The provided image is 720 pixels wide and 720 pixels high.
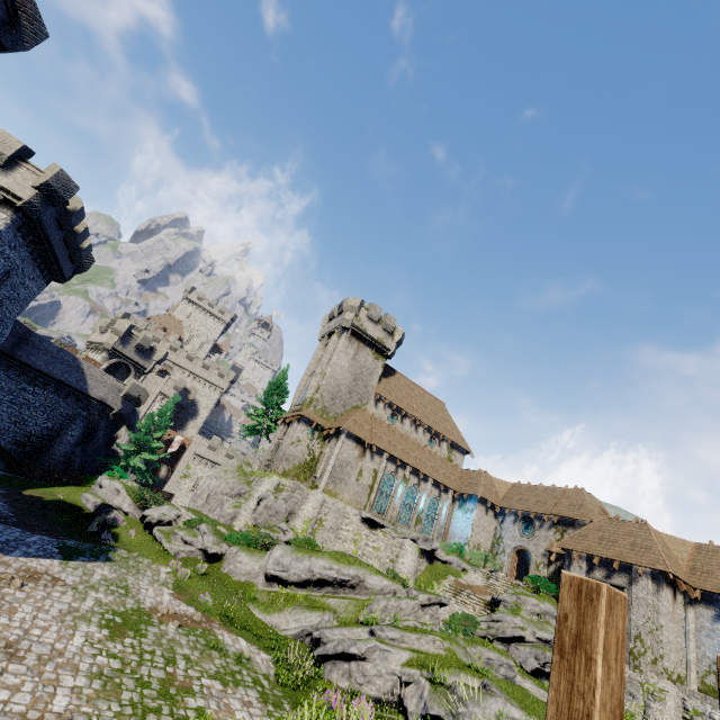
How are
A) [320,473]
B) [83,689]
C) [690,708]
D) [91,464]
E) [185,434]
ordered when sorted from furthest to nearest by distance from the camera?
[185,434] > [91,464] > [320,473] > [690,708] > [83,689]

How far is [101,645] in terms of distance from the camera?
9547 millimetres

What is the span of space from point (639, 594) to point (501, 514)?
563 inches

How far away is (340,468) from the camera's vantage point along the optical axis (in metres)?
31.8

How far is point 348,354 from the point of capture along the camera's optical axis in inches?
1506

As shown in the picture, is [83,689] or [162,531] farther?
[162,531]

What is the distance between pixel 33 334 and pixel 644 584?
163ft

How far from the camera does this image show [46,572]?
12484 mm

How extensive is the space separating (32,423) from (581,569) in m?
46.5

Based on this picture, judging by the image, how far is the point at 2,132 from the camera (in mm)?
19672

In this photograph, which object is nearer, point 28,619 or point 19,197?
point 28,619

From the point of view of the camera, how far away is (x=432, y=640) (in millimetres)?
13727

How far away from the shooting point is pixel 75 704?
23.4ft

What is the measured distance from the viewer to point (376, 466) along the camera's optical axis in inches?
1329

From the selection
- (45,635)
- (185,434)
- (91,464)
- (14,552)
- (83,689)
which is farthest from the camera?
(185,434)

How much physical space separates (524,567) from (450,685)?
99.7 feet

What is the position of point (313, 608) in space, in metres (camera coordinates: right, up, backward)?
(-2.22, -11.79, -17.11)

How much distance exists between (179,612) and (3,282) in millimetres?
22615

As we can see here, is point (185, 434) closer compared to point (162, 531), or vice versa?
point (162, 531)

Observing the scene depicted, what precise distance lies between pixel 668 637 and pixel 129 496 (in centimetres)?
3474

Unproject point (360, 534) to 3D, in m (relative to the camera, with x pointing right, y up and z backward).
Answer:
(0.05, -14.59, -30.03)

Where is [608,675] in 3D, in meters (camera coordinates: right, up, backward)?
(1.69, -2.15, -2.45)

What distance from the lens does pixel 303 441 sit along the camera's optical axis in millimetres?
33656
